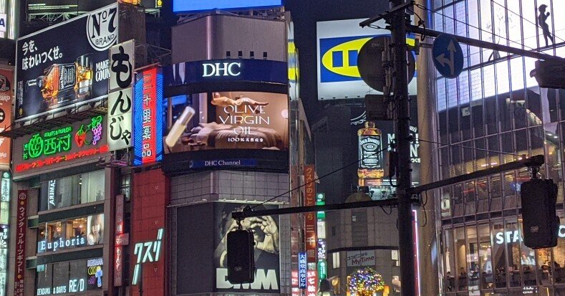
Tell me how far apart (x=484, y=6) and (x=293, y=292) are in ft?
76.2

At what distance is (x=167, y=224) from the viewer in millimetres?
74306

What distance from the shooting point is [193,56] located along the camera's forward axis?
78721 millimetres

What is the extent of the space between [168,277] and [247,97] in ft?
44.9

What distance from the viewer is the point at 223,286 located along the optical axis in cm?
7205

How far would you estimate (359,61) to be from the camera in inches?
569

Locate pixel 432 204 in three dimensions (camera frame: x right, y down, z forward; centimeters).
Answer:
(1086, 407, 7727)

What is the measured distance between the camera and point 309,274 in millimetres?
80502

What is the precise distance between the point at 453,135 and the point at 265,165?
13.1 meters

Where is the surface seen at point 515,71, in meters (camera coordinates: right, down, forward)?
(14.85, -4.90, 67.88)

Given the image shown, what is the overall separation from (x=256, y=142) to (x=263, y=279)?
9.37 m

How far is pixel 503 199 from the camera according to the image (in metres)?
68.7

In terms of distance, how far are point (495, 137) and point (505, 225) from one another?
219 inches

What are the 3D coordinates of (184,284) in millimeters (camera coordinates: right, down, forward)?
(-6774, 9355, 73009)

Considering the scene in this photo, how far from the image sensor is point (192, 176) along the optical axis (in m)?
74.5

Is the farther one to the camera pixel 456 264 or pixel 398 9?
pixel 456 264

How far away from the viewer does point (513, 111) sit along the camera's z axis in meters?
67.5

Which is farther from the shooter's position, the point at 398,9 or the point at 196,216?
the point at 196,216

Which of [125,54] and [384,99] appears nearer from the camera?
[384,99]

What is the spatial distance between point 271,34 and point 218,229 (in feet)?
50.9

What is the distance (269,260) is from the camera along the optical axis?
72.9 meters
